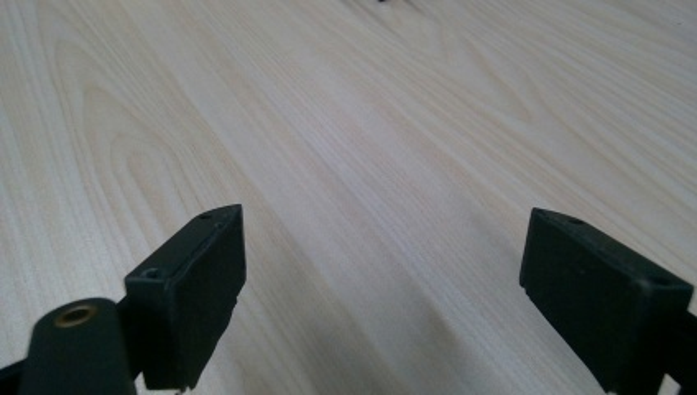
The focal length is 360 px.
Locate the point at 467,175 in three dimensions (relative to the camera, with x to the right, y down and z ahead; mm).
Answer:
(54, -10, 162)

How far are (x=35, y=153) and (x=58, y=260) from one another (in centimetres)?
5.6

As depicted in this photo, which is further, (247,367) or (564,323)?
(247,367)

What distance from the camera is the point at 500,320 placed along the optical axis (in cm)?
13.2

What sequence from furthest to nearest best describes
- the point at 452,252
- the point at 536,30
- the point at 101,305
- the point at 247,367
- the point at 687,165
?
the point at 536,30
the point at 687,165
the point at 452,252
the point at 247,367
the point at 101,305

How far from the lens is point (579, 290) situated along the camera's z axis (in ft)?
0.250

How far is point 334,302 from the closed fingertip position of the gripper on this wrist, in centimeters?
4.1

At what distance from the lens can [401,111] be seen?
0.586 ft

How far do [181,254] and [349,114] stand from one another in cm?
12.3

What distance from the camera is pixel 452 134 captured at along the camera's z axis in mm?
173

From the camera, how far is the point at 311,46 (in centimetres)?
19.8

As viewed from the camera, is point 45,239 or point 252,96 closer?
point 45,239

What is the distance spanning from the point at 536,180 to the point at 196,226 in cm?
14.6

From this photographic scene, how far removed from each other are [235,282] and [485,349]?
92 mm

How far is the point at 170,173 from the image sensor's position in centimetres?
15.6

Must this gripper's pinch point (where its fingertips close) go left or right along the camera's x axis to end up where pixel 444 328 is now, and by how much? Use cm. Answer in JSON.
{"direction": "right", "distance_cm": 2.6}

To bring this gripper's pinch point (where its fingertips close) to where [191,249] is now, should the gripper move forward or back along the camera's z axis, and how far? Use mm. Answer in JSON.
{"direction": "back", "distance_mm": 40}

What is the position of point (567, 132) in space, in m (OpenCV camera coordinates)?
(0.109, -0.032, 0.177)

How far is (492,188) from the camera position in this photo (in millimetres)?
159

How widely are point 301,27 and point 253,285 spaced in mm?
150

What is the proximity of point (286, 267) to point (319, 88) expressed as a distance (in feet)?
0.313

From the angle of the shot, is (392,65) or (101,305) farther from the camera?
(392,65)

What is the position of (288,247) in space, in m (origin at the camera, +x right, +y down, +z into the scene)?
(-0.024, 0.020, 0.142)

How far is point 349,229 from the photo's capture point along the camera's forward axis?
147 mm

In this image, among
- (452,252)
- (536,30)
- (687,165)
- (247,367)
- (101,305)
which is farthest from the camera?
(536,30)

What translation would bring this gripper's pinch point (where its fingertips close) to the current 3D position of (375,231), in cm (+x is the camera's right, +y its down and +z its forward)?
(0.3, 0.7, 3.5)

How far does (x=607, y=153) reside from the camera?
171mm
